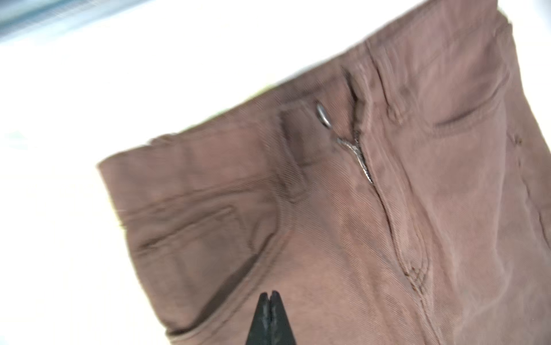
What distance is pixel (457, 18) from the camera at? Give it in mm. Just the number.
182

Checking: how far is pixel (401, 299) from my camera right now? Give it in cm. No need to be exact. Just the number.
16

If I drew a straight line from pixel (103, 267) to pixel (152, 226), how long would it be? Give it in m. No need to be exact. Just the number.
0.04

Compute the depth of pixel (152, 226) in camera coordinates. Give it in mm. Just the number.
124

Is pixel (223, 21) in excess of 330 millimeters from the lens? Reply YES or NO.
NO

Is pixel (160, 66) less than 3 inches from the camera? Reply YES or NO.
NO

